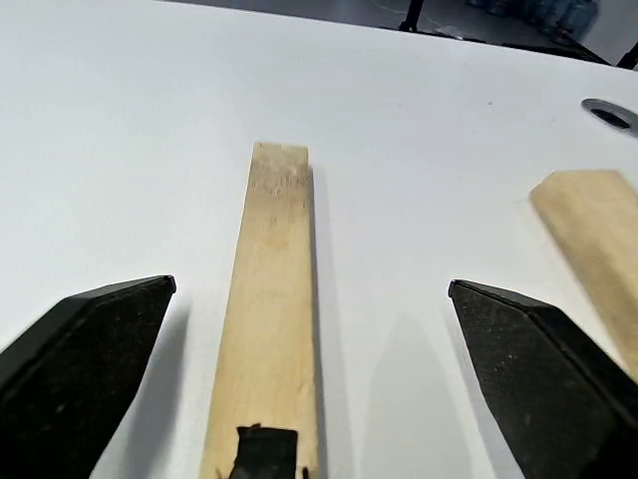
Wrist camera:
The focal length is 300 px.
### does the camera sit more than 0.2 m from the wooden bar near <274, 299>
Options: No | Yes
No

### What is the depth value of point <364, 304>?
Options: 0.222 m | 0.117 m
0.117 m

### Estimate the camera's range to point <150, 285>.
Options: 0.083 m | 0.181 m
0.083 m

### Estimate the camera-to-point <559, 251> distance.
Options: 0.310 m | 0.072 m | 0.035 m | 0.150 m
0.150 m

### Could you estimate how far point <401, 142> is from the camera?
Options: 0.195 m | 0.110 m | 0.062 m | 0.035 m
0.195 m

